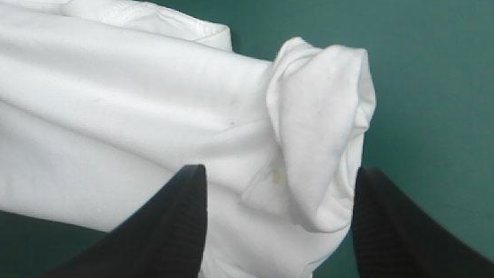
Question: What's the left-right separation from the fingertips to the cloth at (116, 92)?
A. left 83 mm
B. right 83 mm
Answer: A

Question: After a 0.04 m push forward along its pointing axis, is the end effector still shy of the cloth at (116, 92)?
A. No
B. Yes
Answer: B

